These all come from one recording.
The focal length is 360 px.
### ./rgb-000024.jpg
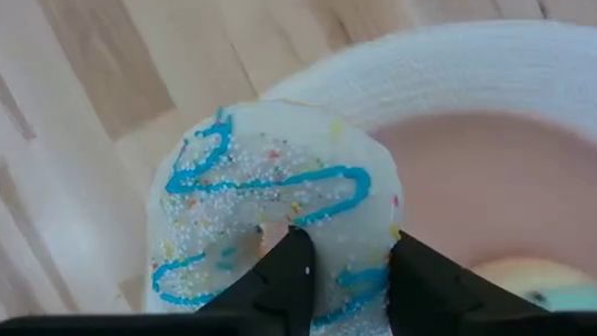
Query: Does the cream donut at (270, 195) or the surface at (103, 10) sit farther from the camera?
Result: the surface at (103, 10)
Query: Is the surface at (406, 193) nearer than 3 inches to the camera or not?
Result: no
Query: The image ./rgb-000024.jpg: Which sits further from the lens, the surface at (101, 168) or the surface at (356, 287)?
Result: the surface at (101, 168)
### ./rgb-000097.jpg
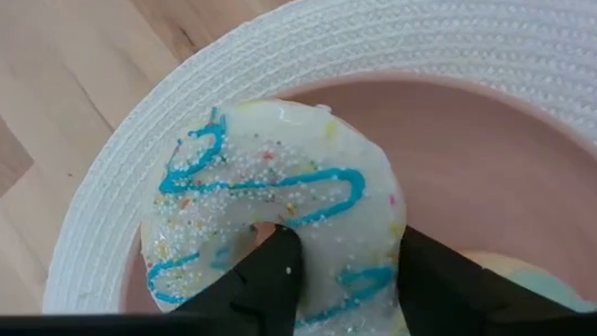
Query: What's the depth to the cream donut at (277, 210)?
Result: around 3.6 inches
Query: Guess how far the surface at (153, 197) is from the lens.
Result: around 3.9 inches
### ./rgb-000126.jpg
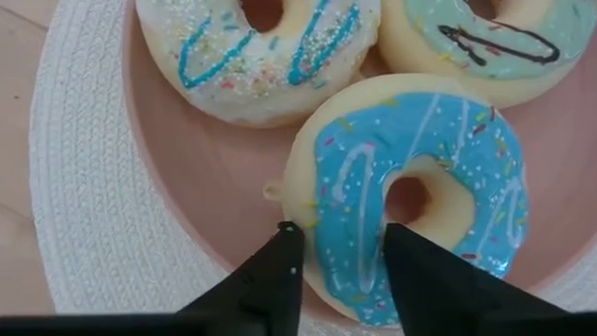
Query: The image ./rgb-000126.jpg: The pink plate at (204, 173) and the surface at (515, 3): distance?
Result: around 5.1 inches
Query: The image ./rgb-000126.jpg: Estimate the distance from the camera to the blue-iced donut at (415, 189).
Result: around 5.1 inches
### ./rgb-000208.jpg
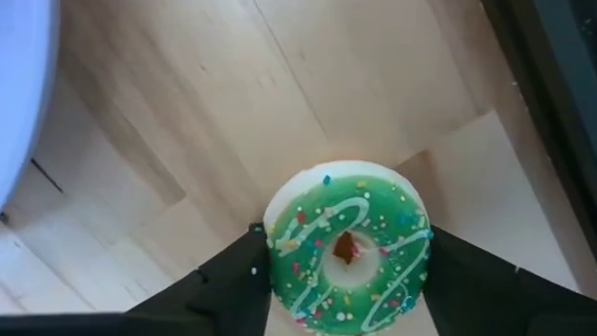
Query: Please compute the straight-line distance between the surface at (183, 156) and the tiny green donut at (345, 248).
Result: around 2.1 inches
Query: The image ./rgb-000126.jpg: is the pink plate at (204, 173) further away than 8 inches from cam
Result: no
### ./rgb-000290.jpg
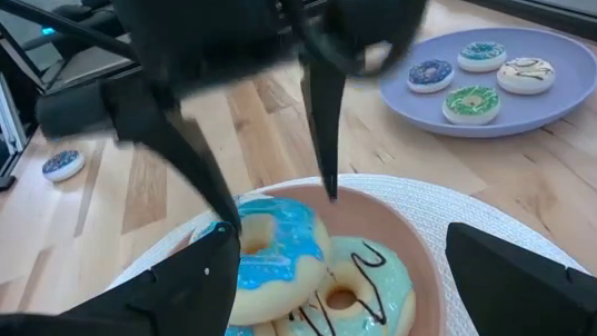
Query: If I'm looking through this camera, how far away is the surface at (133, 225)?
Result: around 14.2 inches
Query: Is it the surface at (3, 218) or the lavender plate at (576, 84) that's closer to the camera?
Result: the lavender plate at (576, 84)
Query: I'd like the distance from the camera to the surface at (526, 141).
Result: around 12.0 inches
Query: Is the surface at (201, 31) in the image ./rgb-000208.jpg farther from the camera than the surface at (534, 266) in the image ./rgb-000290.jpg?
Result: yes
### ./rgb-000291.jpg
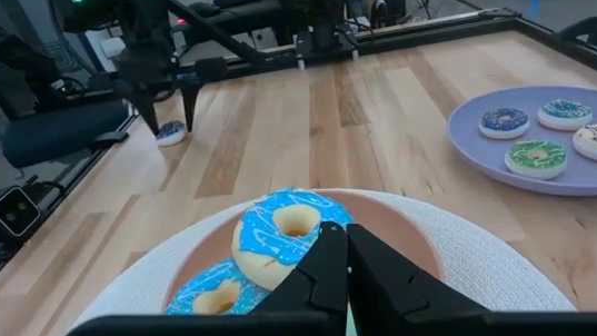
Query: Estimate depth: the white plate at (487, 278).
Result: around 10.2 inches
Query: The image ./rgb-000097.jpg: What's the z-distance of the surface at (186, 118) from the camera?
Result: around 6.3 inches
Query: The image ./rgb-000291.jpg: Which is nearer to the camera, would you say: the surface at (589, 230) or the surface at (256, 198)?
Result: the surface at (589, 230)
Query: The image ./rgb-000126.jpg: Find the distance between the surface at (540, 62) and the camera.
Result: around 5.0 inches
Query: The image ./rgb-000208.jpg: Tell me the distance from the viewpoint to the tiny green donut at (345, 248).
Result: around 3.9 inches
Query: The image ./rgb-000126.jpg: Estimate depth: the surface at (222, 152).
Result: around 5.4 inches
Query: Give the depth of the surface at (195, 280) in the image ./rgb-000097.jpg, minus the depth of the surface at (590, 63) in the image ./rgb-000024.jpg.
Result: -2.5 inches
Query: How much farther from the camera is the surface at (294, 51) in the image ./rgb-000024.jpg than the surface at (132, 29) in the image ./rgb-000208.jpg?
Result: 3.6 inches
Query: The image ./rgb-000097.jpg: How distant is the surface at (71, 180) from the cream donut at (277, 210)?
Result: around 5.3 inches
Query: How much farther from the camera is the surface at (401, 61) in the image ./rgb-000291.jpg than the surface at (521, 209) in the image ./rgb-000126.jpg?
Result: 21.8 inches
